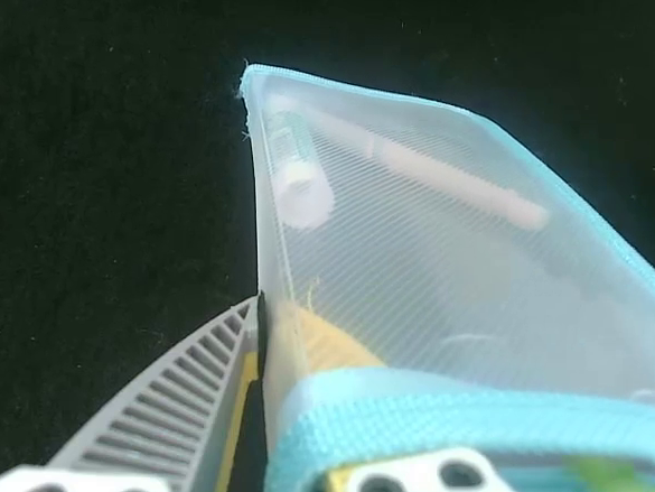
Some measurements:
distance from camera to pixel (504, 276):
214 mm
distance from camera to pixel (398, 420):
91 mm
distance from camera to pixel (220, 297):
253 mm
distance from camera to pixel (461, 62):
311 mm
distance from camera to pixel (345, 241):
203 mm
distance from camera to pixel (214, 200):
267 mm
